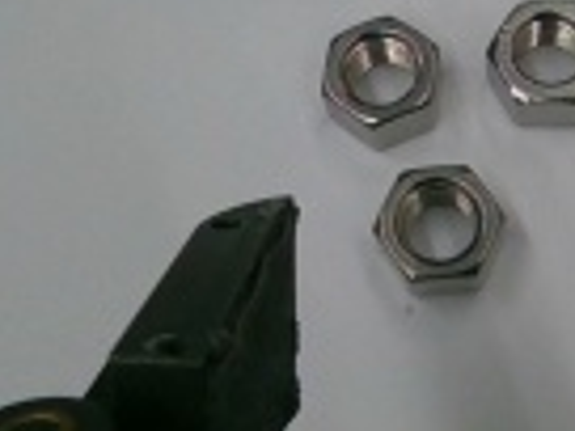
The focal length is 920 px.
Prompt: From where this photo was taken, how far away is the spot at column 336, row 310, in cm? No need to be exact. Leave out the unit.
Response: 17

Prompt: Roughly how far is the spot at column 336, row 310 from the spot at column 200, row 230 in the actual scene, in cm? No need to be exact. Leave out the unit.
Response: 8

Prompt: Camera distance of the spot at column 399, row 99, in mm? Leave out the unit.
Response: 168

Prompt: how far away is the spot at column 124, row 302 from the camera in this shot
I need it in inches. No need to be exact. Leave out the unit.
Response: 7

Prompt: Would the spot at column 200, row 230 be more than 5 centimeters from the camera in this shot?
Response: yep

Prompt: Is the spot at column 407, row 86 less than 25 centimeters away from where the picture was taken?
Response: yep

